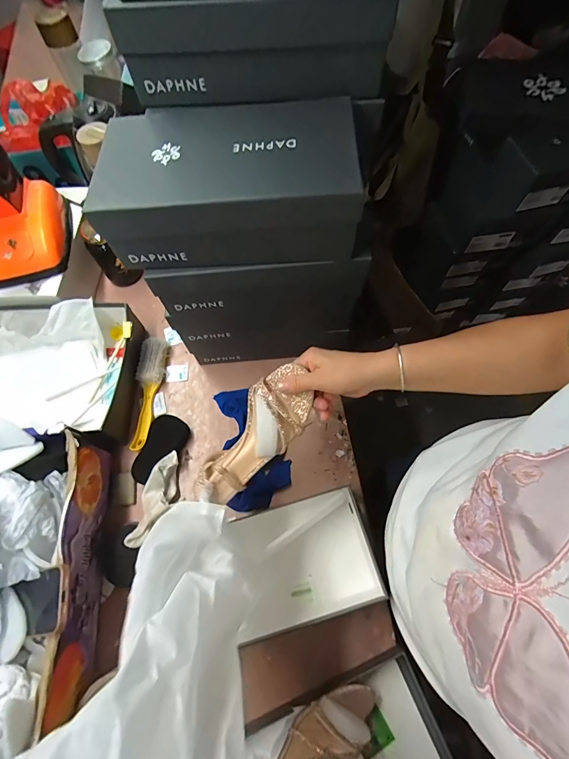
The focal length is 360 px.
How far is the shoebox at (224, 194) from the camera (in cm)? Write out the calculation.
Edges: (85, 201), (363, 185)
Physical size ≈ 34.6 cm
Size in the image = √((363 − 85)² + (201 − 185)²) = 278 px
Distance = focal length × physical size / size in the image = 360 × 34.6 / 278 = 44.8 cm
